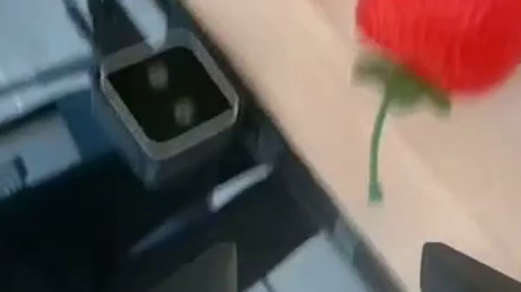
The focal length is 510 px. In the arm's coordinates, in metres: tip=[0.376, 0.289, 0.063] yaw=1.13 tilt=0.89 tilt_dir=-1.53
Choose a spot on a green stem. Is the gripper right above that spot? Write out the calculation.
Green stem: pixel (388, 93)
Spot straight below the gripper: (494, 137)
Gap right in the image ≈ -0.016 m
Gap up in the image ≈ 0.020 m
Image right, in the arm's axes = (cos(yaw), sin(yaw)) = (cos(1.13), sin(1.13)) = (0.427, 0.904)
Image up, in the arm's axes = (-sin(yaw), cos(yaw)) = (-0.904, 0.427)
Move = gap right * image right + gap up * image up = -0.016 * (0.427, 0.904) + 0.020 * (-0.904, 0.427) = (-0.025, -0.006) m
New position = tip + move = (0.376, 0.289) + (-0.025, -0.006) = (0.351, 0.283) m
Distance to move = sqrt((-0.025)^2 + (-0.006)^2) = 0.026 m
Lined up (within 0.02 m)? 0.026 >= 0.02, so no
